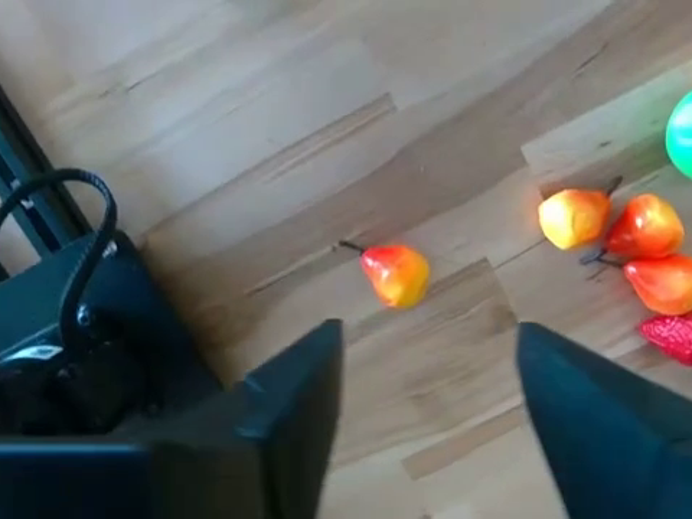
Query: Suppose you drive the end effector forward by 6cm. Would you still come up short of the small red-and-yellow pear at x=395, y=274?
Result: Yes.
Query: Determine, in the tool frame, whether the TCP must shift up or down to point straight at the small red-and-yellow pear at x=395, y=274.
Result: Down.
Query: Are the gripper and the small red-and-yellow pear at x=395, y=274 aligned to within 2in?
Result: Yes.
